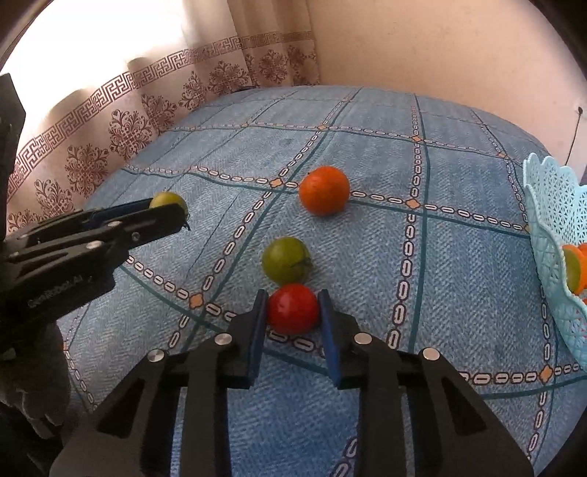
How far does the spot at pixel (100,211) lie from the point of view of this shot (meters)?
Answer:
0.108 meters
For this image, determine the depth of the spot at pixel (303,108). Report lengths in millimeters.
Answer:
332 millimeters
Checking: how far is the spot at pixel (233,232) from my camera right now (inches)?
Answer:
7.1 inches
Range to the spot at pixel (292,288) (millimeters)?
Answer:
116 millimeters
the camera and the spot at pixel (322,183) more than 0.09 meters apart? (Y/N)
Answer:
Y
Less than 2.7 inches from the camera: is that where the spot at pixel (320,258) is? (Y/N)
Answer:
N
